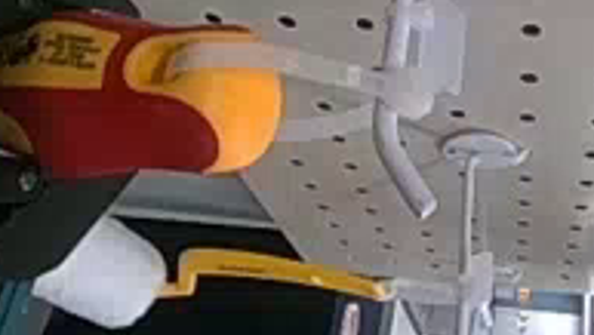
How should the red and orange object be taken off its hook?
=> Support its body and slide its loop gently off the end of the hook, without yanking the strap.
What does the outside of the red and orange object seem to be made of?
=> Plastic or rubber
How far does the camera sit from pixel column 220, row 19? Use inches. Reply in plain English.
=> It's 9.9 inches away.
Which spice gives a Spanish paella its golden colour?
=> Saffron
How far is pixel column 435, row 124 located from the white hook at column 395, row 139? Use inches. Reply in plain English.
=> 7.0 inches
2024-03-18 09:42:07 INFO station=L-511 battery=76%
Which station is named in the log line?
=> The log line names station L-511.
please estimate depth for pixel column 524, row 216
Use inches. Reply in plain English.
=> About 13.8 inches from the camera.
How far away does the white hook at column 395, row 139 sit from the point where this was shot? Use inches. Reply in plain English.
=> Roughly 4.3 inches.
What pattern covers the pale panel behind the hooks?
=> Rows of small dark holes
